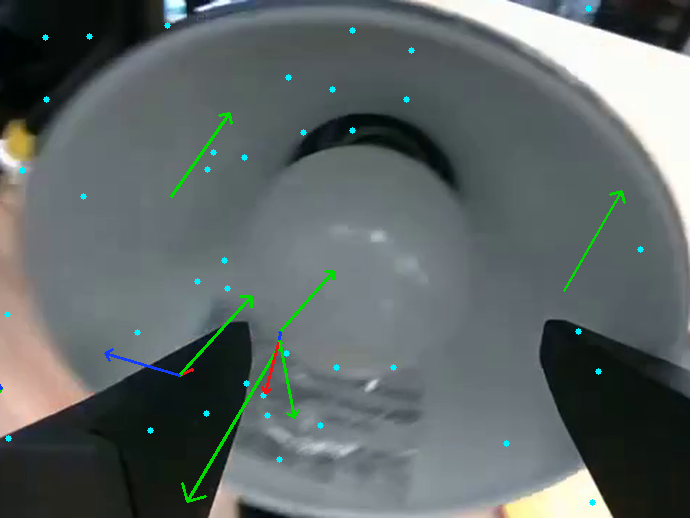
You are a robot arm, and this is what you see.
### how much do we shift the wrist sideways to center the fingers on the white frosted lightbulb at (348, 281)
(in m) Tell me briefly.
About 0.012 meters left, I think.

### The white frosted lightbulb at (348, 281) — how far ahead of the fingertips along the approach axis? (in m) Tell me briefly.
That'd be 0.027 meters.

